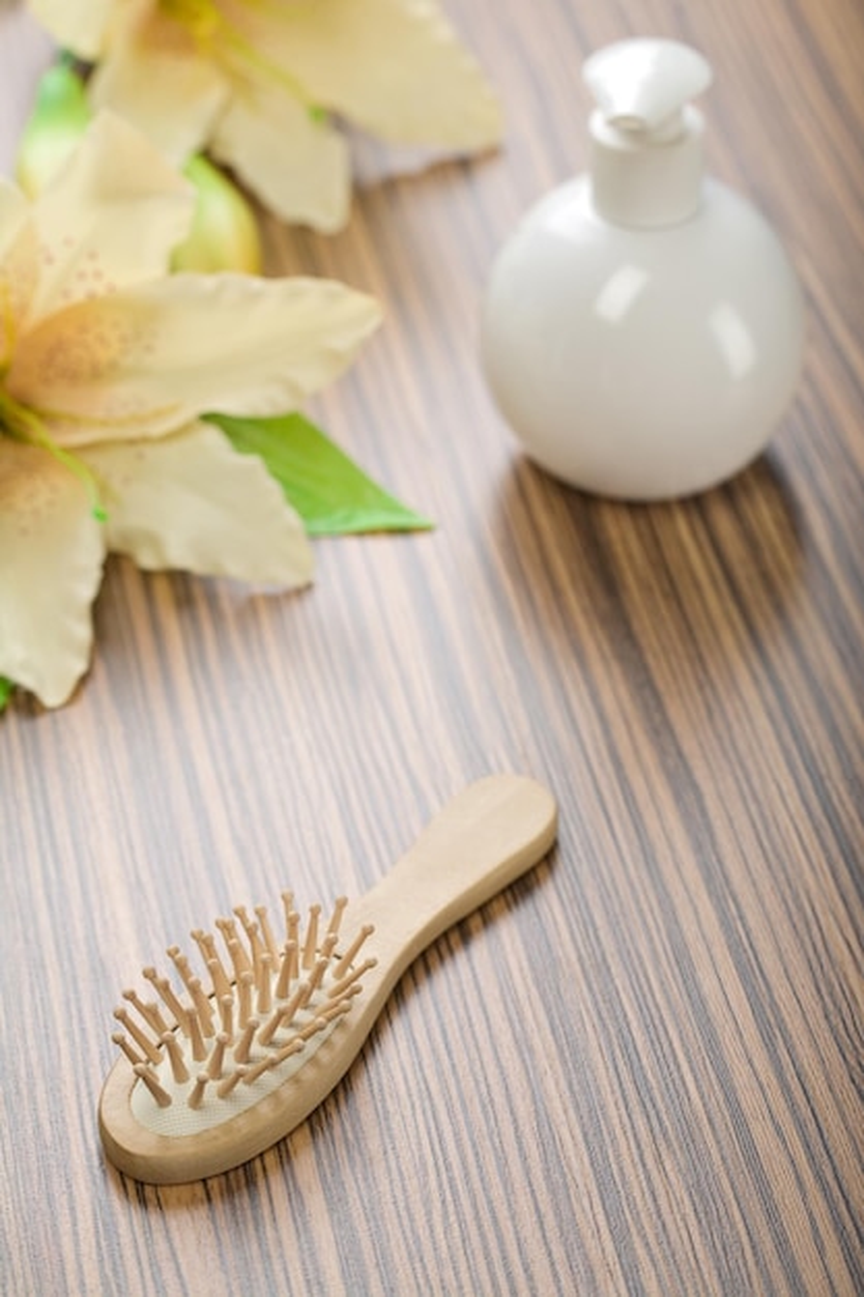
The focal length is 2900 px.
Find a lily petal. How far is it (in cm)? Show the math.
Location: (199, 508)
Edges: (81, 456), (311, 556)
Apparent span = sqrt((311 - 81)**2 + (556 - 456)**2) = 251 px
Real span ~ 7.1 cm
Distance from the camera = focal length * real span / apparent span = 2900 * 7.1 / 251 = 82.0 cm
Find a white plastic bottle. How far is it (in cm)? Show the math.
Location: (645, 301)
Edges: (641, 496), (649, 40)
Apparent span = sqrt((649 - 641)**2 + (496 - 40)**2) = 456 px
Real span ~ 12.7 cm
Distance from the camera = focal length * real span / apparent span = 2900 * 12.7 / 456 = 80.8 cm
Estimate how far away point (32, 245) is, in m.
0.802
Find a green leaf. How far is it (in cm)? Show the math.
Location: (318, 477)
Edges: (208, 415), (427, 529)
Apparent span = sqrt((427 - 208)**2 + (529 - 415)**2) = 247 px
Real span ~ 7.4 cm
Distance from the camera = focal length * real span / apparent span = 2900 * 7.4 / 247 = 86.9 cm
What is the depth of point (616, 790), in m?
0.794
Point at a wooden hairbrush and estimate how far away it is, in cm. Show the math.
Location: (299, 995)
Edges: (108, 1153), (543, 788)
Apparent span = sqrt((543 - 108)**2 + (1153 - 788)**2) = 568 px
Real span ~ 14.3 cm
Distance from the camera = focal length * real span / apparent span = 2900 * 14.3 / 568 = 73.0 cm
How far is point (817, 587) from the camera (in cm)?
83.8
